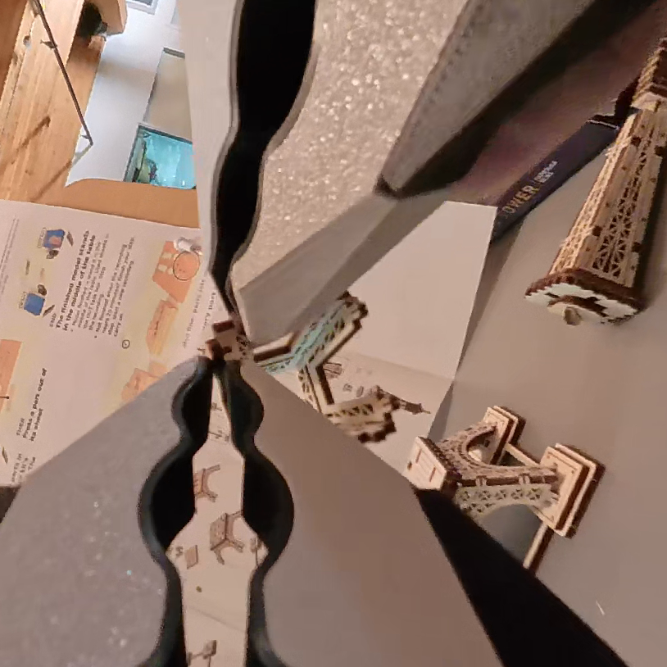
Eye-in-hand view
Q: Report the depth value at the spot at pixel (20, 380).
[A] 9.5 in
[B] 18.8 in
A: B
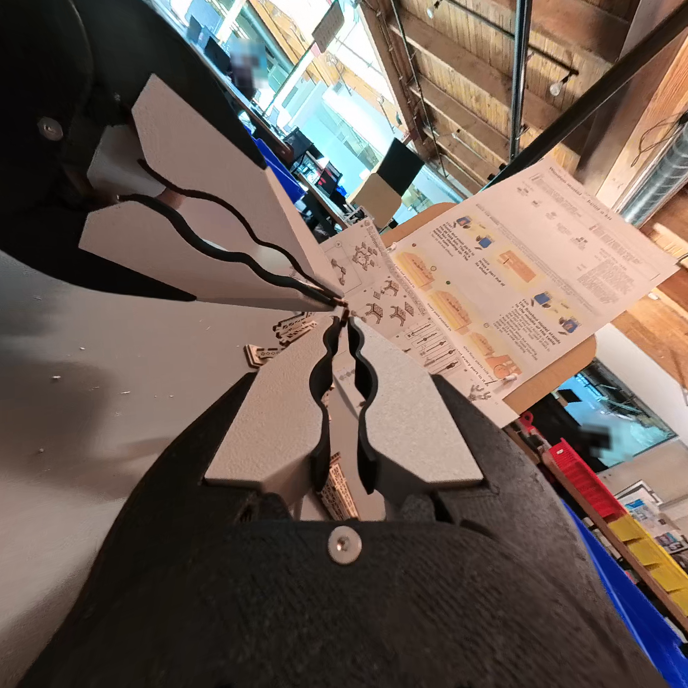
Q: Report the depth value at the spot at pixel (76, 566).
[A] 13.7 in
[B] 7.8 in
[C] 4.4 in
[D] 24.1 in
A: C
